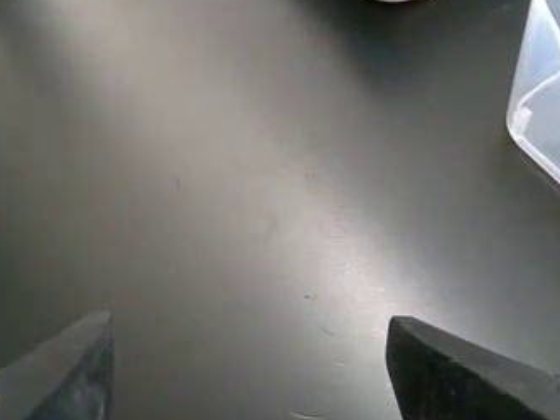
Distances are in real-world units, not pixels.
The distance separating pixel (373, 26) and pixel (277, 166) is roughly 4.0 in.
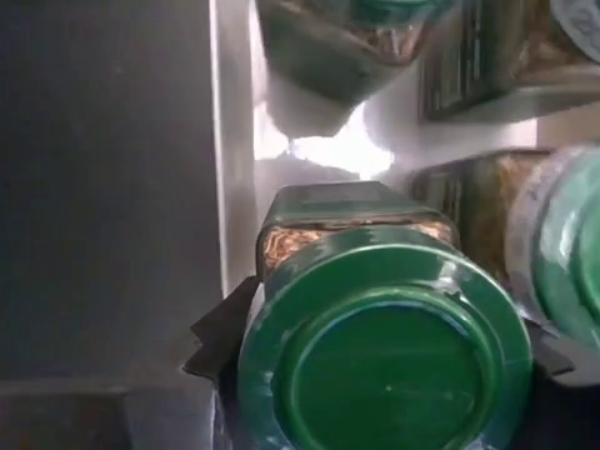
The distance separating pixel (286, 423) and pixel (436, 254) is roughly 1.3 in.
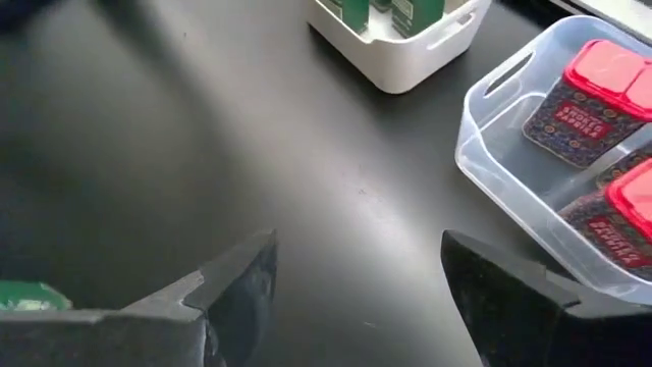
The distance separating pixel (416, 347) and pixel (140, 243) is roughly 10.7 in.
